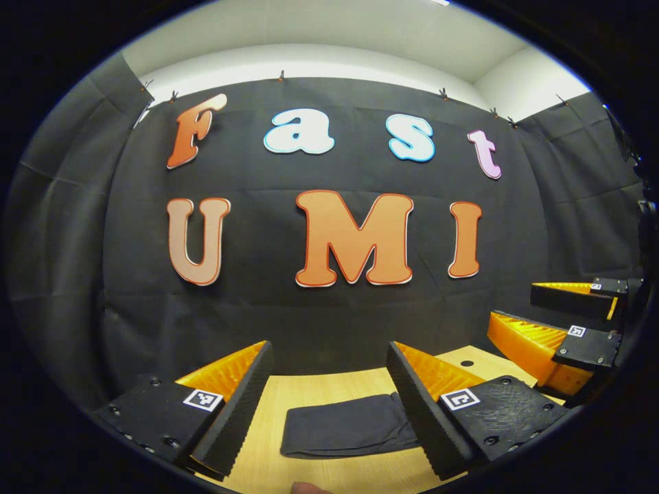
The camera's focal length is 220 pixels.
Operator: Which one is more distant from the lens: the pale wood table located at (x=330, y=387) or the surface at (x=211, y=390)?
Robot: the pale wood table located at (x=330, y=387)
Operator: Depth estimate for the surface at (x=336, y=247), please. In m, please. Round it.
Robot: 0.65 m
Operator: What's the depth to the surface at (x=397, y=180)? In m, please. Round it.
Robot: 0.68 m
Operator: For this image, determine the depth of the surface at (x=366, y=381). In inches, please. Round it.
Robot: 25 in
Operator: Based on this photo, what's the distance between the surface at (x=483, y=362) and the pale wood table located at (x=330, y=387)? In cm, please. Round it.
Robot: 61 cm
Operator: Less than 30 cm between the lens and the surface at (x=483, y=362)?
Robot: no
